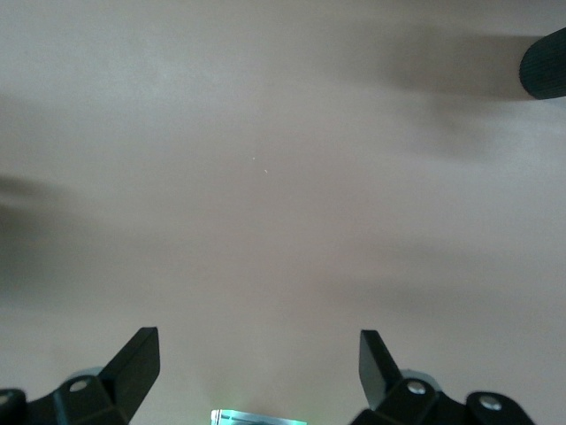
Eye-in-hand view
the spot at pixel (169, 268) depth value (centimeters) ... 64
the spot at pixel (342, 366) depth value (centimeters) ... 67
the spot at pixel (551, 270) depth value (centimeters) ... 61
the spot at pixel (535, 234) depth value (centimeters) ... 60
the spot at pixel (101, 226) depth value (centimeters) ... 62
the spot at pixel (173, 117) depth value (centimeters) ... 58
